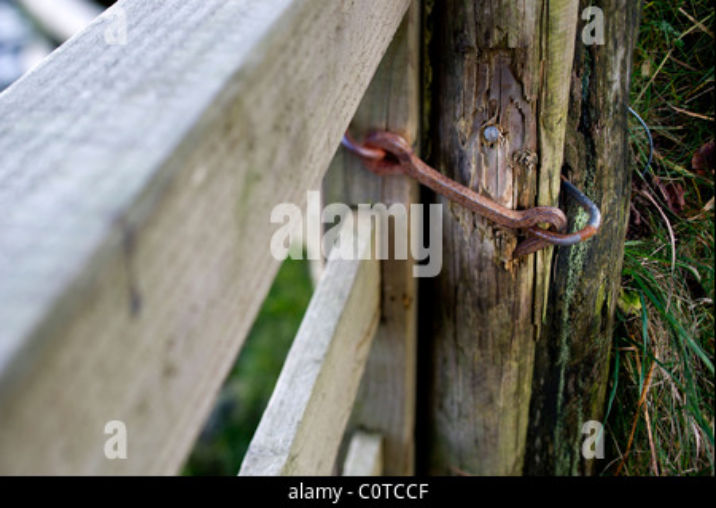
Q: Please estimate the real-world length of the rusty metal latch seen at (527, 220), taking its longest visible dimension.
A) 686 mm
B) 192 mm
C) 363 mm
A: B
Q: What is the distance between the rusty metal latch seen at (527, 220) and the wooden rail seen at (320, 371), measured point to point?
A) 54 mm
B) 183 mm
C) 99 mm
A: B
